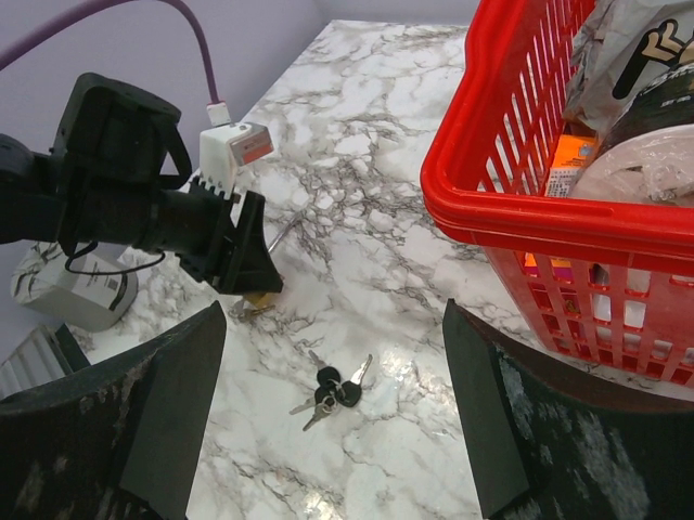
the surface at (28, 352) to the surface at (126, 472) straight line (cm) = 73.3
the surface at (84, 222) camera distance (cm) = 31.5
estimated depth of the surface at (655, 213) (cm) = 13.3
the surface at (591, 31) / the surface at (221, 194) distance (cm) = 30.9
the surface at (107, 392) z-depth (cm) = 7.9
